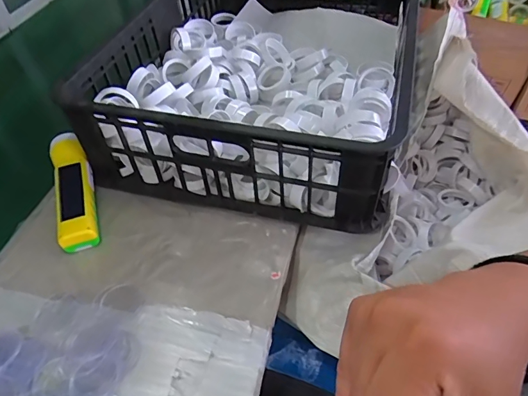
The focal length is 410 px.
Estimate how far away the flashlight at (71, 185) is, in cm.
51.7
